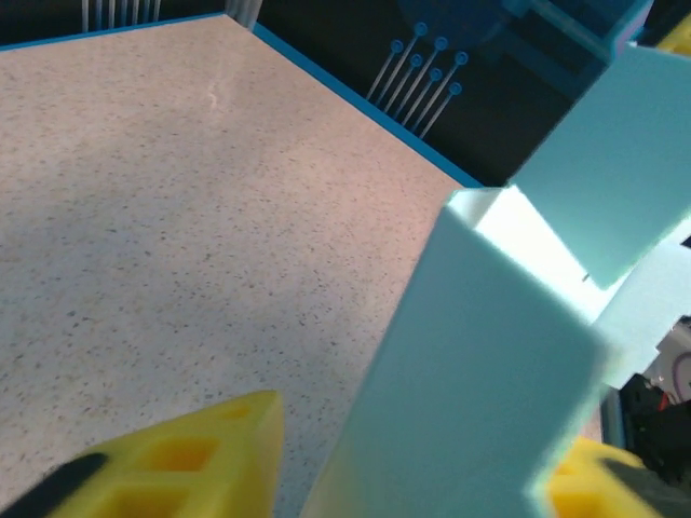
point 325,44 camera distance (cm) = 68.2
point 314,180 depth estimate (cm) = 48.6
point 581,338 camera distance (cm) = 4.1
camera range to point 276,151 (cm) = 48.8
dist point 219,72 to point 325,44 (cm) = 22.2
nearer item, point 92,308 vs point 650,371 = point 92,308
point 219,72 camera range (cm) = 53.8
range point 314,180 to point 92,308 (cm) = 27.3
